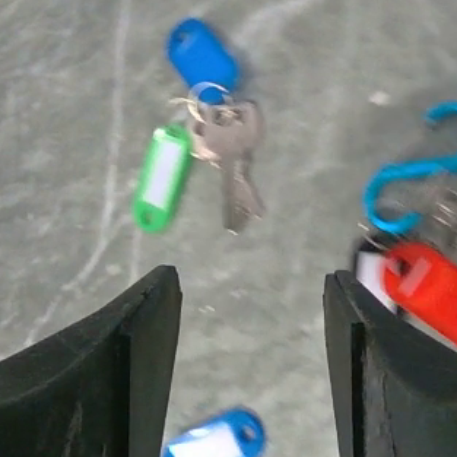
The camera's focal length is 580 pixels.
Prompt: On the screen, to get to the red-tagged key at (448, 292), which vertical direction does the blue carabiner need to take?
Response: Down

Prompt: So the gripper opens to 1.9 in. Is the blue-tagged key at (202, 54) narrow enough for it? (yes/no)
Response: Yes

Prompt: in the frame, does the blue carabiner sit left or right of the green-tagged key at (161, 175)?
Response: Right

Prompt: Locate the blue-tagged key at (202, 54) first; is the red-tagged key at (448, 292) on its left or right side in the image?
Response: Right

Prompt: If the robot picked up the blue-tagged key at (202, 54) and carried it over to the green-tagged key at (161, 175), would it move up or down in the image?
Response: Down

